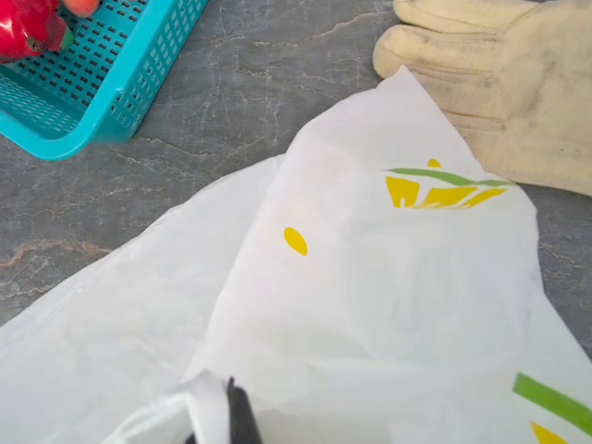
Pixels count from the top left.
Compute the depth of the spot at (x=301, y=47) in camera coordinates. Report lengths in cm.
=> 33.9cm, roughly.
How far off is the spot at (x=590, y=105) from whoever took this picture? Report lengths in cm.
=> Maybe 31.3cm.
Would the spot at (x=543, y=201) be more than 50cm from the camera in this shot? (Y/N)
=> N
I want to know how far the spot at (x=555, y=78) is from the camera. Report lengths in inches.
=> It's roughly 12.4in from the lens.
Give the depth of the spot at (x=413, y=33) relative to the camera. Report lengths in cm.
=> It's 32.1cm away.
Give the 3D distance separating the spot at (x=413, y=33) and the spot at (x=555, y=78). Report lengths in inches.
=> Somewhere around 3.9in.
